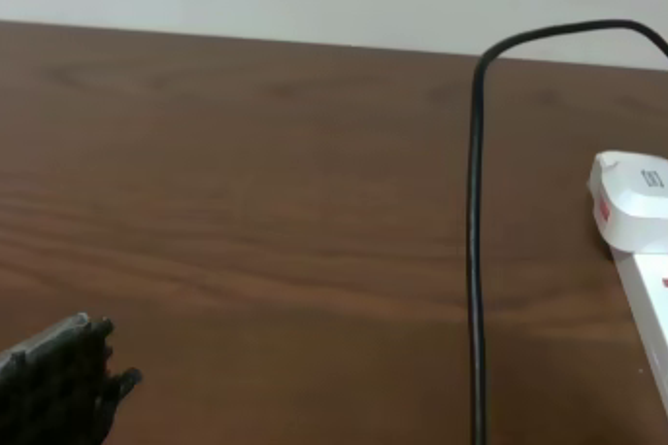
Query: What's the forward offset of the white adapter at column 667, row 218 from the fingertips along the tool axis?
(A) 16.4 inches (B) 4.3 inches (C) 8.4 inches
Result: C
Query: The white adapter, relative to the gripper: left side or right side?
(A) left (B) right
Result: B
